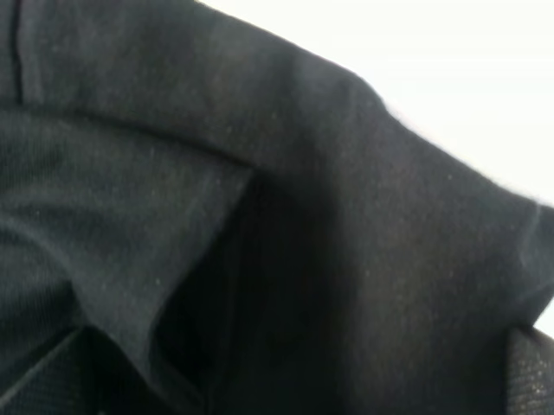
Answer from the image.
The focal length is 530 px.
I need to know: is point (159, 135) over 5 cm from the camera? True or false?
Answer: true
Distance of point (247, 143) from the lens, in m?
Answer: 0.114 m
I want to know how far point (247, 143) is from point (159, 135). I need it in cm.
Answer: 2.0 cm
